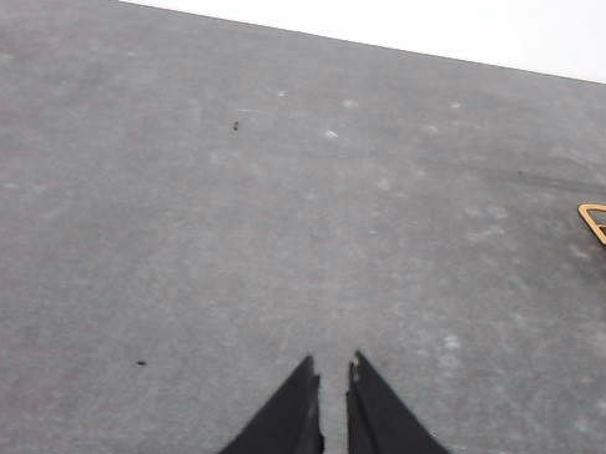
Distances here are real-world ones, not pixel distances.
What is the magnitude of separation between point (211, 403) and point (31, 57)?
1.345 ft

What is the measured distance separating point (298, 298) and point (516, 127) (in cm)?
35.6

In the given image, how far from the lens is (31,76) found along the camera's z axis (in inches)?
19.29

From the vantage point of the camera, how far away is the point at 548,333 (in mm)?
309

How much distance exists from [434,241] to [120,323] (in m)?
0.201

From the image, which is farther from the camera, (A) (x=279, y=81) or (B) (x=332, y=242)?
(A) (x=279, y=81)

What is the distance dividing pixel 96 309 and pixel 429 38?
1.860 feet

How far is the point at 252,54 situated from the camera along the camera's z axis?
0.617 metres

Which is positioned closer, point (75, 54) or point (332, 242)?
point (332, 242)

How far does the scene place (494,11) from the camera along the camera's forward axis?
68.0 centimetres

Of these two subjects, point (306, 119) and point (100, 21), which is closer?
point (306, 119)

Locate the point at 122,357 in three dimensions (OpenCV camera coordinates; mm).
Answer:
(-80, 58, 258)

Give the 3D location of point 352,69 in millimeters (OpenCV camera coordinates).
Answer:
(54, -174, 625)

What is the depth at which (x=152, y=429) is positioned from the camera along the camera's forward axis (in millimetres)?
229

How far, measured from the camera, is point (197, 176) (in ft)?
1.295

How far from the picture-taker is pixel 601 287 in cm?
35.1

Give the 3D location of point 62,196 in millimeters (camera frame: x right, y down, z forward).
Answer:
(-145, -18, 353)

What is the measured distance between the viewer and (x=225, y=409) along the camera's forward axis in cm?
24.1

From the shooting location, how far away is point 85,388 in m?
0.242

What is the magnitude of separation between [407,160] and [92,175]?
0.237 metres

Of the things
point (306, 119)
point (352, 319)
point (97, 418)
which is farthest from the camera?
point (306, 119)

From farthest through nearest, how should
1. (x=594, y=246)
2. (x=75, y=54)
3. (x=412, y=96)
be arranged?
(x=412, y=96)
(x=75, y=54)
(x=594, y=246)
